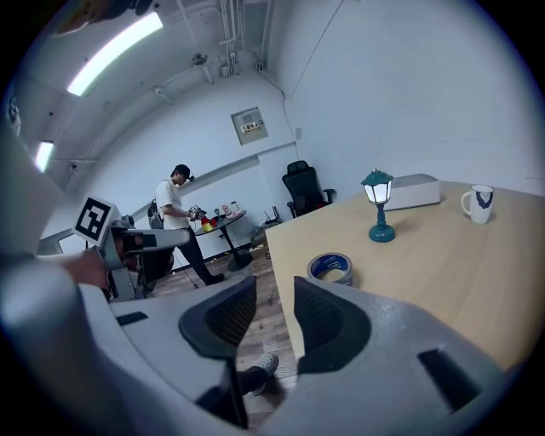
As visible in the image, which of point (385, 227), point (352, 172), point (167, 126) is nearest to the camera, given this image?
point (385, 227)

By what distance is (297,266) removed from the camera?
1.091 ft

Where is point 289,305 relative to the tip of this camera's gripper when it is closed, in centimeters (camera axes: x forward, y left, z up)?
(11.9, -3.9, -13.5)

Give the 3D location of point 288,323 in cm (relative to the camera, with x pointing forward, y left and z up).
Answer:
(18.9, -2.7, -20.0)

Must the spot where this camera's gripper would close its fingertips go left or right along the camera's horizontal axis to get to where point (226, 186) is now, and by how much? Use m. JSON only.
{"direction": "left", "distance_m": 0.772}

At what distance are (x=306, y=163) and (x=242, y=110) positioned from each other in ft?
4.42

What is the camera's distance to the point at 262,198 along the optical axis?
2.13 m

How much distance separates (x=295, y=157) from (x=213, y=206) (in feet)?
5.22

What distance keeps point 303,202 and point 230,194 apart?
119.1 centimetres

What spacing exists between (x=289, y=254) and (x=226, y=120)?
2221 mm

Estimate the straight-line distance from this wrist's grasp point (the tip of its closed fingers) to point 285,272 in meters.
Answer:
0.25

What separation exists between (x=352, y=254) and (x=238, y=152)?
6.665 feet

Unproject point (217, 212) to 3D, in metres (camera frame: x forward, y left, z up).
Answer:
(1.787, 0.816, 0.011)

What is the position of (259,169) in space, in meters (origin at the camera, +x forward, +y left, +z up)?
(2.029, 0.227, 0.728)

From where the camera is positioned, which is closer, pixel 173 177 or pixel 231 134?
pixel 173 177

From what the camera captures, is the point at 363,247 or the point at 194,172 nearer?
the point at 363,247

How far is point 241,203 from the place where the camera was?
2.10 metres

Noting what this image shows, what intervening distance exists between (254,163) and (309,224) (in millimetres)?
1745

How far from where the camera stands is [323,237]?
427 mm

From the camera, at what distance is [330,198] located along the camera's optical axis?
1.71 metres

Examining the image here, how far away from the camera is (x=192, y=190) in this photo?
76.73 inches

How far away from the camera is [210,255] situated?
221.0cm

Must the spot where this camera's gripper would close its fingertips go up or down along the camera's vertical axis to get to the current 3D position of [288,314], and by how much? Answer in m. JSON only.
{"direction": "down", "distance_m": 0.142}

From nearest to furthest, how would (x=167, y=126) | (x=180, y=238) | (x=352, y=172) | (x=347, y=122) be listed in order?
(x=180, y=238)
(x=347, y=122)
(x=352, y=172)
(x=167, y=126)

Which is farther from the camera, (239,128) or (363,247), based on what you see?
(239,128)

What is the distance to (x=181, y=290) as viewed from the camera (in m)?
1.54

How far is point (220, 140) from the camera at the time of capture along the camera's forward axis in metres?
1.77
